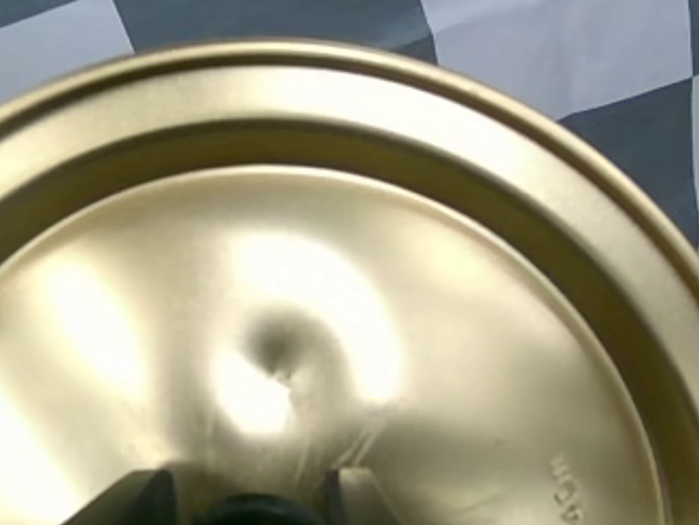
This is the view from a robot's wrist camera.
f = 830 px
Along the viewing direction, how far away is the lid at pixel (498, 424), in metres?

In this image, the depth of the lid at pixel (498, 424) is roughly 0.154 m.

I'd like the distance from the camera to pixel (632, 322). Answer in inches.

The range from the camera to pixel (632, 322) is 5.9 in.

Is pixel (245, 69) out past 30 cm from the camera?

no

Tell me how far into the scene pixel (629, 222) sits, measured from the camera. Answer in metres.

Pixel (629, 222) is at a depth of 0.150 m.

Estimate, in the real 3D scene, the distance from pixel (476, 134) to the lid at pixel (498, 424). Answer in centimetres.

The distance separating pixel (476, 134) and the lid at pixel (498, 424) is roughly 5.3 cm.

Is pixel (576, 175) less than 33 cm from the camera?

yes

